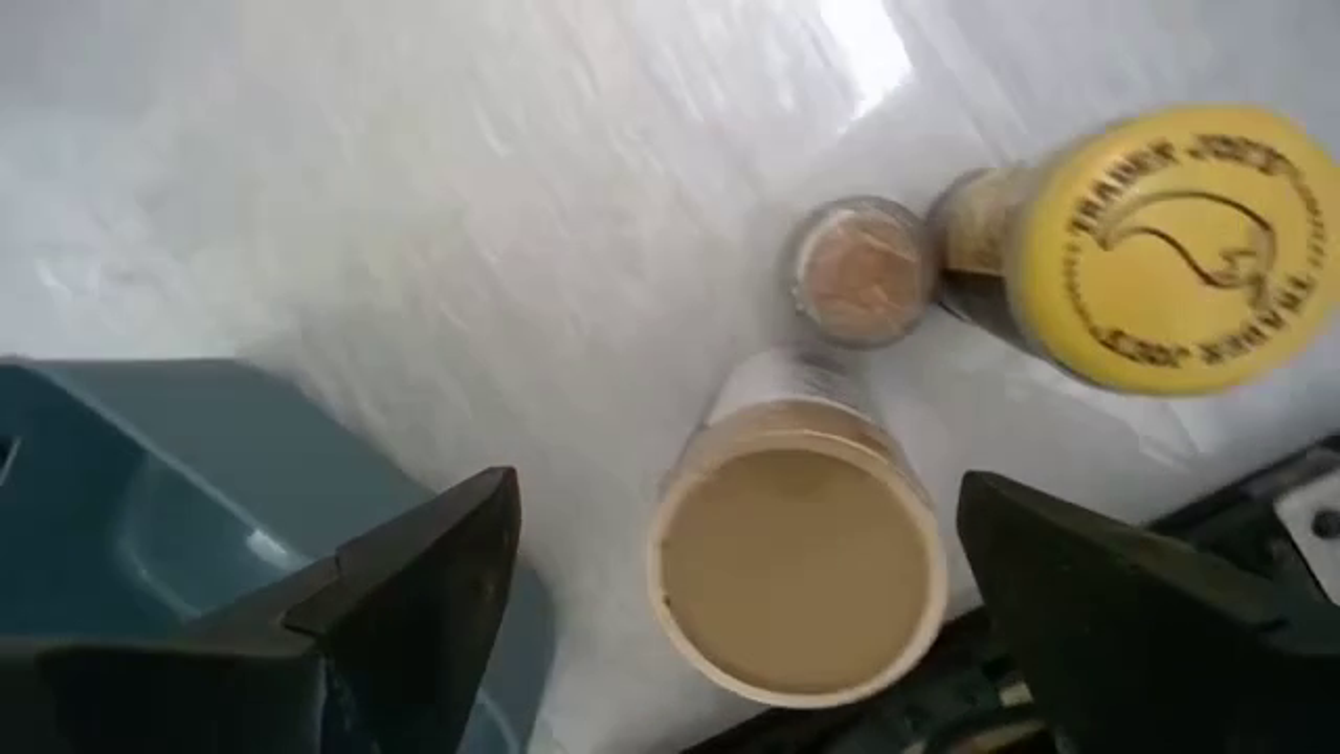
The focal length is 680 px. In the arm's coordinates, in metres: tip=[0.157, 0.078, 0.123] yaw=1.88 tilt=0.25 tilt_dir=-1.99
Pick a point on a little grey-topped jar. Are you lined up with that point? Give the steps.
Little grey-topped jar: pixel (859, 273)
Spot straight below the gripper: (758, 449)
Offset right in the picture ~ 0.021 m
Offset up in the picture ~ 0.032 m
Picture right, in the arm's axes = (cos(yaw), sin(yaw)) = (cos(1.88), sin(1.88)) = (-0.304, 0.953)
Picture up, in the arm's axes = (-sin(yaw), cos(yaw)) = (-0.953, -0.304)
Move = offset right * picture right + offset up * picture up = 0.021 * (-0.304, 0.953) + 0.032 * (-0.953, -0.304) = (-0.037, 0.010) m
New position = tip + move = (0.157, 0.078) + (-0.037, 0.010) = (0.120, 0.088) m
Distance to move = sqrt((-0.037)**2 + 0.010**2) = 0.038 m
Lined up (within 0.02 m)? 0.038 >= 0.02, so no
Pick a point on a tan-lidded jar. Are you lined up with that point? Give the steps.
Tan-lidded jar: pixel (796, 562)
Spot straight below the gripper: (758, 449)
Offset right in the picture ~ 0.009 m
Offset up in the picture ~ -0.025 m
Picture right, in the arm's axes = (cos(yaw), sin(yaw)) = (cos(1.88), sin(1.88)) = (-0.304, 0.953)
Picture up, in the arm's axes = (-sin(yaw), cos(yaw)) = (-0.953, -0.304)
Move = offset right * picture right + offset up * picture up = 0.009 * (-0.304, 0.953) + (-0.025) * (-0.953, -0.304) = (0.021, 0.016) m
New position = tip + move = (0.157, 0.078) + (0.021, 0.016) = (0.178, 0.094) m
Distance to move = sqrt(0.021**2 + 0.016**2) = 0.026 m
Lined up (within 0.02 m)? 0.026 >= 0.02, so no
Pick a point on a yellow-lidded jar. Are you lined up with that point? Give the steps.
Yellow-lidded jar: pixel (1163, 239)
Spot straight below the gripper: (758, 449)
Offset right in the picture ~ 0.067 m
Offset up in the picture ~ 0.041 m
Picture right, in the arm's axes = (cos(yaw), sin(yaw)) = (cos(1.88), sin(1.88)) = (-0.304, 0.953)
Picture up, in the arm's axes = (-sin(yaw), cos(yaw)) = (-0.953, -0.304)
Move = offset right * picture right + offset up * picture up = 0.067 * (-0.304, 0.953) + 0.041 * (-0.953, -0.304) = (-0.059, 0.051) m
New position = tip + move = (0.157, 0.078) + (-0.059, 0.051) = (0.098, 0.129) m
Distance to move = sqrt((-0.059)**2 + 0.051**2) = 0.078 m
Lined up (within 0.02 m)? 0.078 >= 0.02, so no
